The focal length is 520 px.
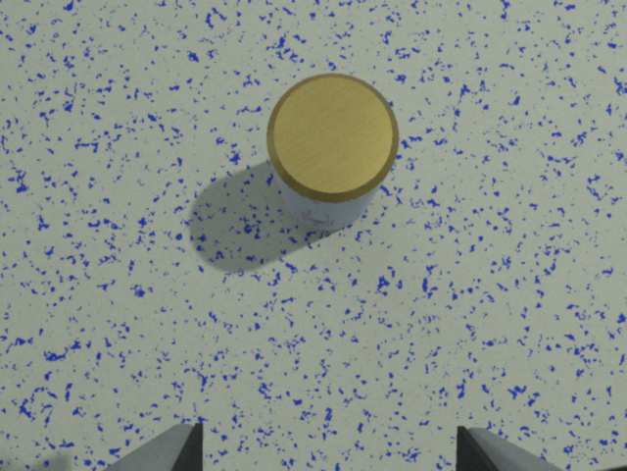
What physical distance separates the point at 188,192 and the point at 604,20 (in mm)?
335

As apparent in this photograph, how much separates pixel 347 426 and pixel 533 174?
0.223m

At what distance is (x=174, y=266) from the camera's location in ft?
1.206

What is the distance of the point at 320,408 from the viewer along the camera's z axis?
35.6 cm

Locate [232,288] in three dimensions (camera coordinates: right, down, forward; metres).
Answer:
(-0.057, 0.038, 0.366)

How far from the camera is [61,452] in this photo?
35.4 cm

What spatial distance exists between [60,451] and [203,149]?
231mm

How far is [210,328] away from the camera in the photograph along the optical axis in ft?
1.190

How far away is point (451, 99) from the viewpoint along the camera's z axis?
0.380 meters

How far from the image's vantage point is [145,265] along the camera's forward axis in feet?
1.206

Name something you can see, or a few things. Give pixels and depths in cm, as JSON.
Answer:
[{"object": "can", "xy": [331, 148], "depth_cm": 25.1}]

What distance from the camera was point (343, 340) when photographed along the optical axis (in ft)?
1.186

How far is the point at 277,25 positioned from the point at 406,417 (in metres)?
0.299

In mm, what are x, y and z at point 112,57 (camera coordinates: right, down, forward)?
(-150, -133, 385)

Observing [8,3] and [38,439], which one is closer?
[38,439]

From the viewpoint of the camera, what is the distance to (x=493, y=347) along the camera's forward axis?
360 mm

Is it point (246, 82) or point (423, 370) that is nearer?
point (423, 370)

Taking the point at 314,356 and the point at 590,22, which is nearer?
the point at 314,356
